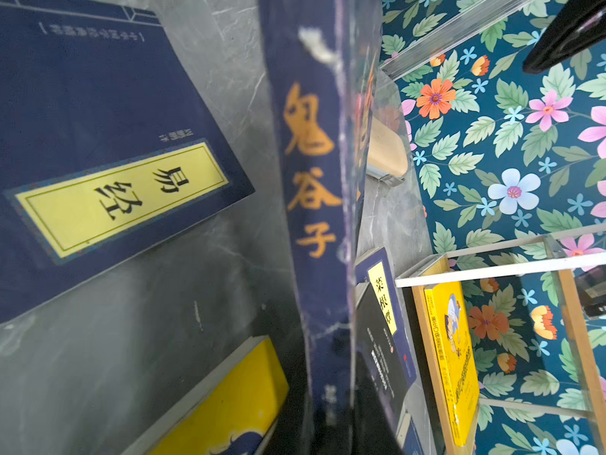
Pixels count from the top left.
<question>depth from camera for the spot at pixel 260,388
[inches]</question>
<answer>6.7 inches</answer>
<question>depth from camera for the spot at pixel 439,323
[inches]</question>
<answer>14.3 inches</answer>
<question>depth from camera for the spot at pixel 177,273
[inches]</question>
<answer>6.7 inches</answer>
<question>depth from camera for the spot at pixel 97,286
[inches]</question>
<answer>5.6 inches</answer>
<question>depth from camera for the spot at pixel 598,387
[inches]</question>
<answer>9.5 inches</answer>
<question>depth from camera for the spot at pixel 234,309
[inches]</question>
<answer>7.6 inches</answer>
